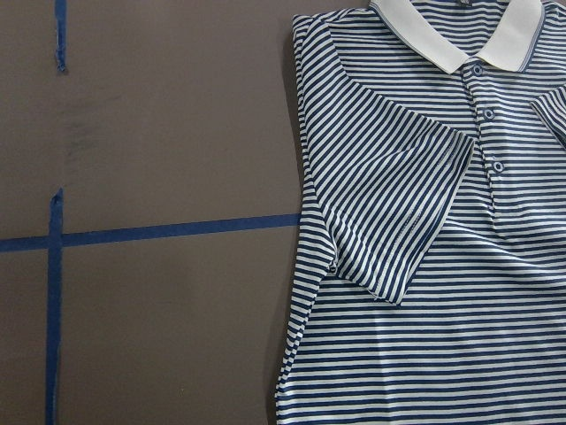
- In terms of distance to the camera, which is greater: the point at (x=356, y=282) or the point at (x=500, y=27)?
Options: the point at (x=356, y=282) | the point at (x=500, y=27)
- the point at (x=500, y=27)
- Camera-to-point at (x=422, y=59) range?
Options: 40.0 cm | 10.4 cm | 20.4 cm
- 40.0 cm
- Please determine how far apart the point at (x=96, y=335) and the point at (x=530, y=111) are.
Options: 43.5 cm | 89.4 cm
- 43.5 cm
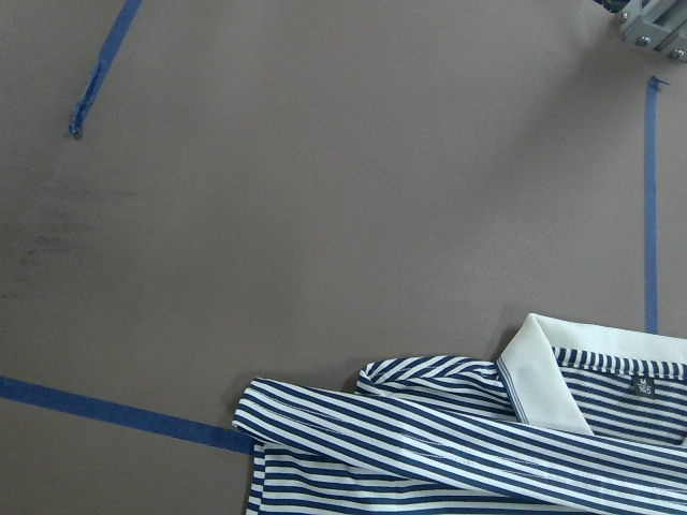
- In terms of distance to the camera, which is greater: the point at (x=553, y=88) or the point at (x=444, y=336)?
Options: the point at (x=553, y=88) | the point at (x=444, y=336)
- the point at (x=553, y=88)
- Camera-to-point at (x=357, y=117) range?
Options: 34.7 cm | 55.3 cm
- 34.7 cm
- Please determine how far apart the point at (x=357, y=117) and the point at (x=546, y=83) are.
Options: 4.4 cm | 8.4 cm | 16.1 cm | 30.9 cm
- 16.1 cm
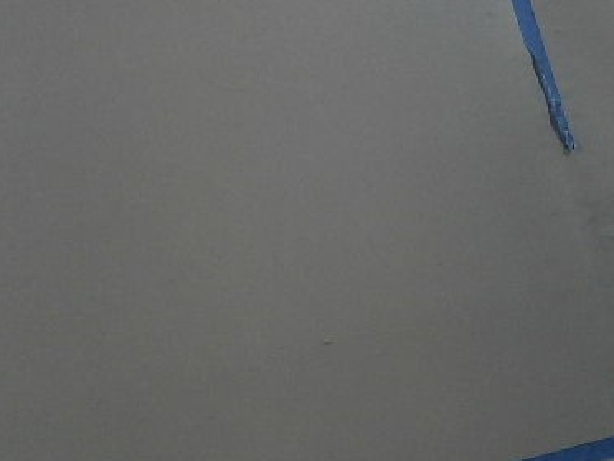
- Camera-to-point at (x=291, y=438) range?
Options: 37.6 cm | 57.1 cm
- 37.6 cm
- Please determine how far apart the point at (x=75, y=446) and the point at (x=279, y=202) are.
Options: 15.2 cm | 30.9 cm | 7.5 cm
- 15.2 cm
